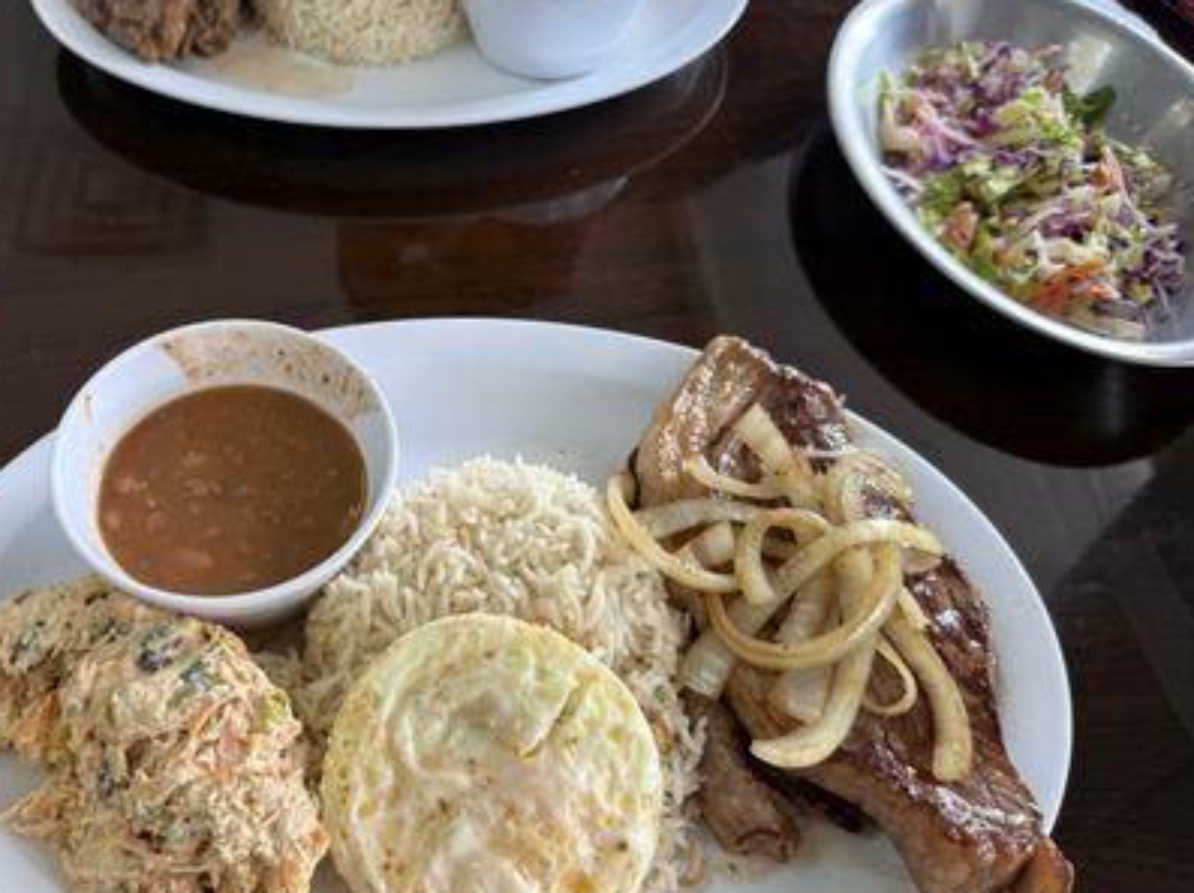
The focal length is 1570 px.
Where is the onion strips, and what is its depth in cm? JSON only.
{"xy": [804, 590], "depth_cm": 43.1}
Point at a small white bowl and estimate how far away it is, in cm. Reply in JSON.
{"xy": [193, 374], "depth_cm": 45.4}
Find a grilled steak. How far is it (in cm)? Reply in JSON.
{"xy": [876, 753], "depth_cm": 40.1}
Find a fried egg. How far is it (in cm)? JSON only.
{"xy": [491, 798], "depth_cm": 38.3}
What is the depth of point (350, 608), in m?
0.428
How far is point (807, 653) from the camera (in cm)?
41.4
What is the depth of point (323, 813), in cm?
39.2
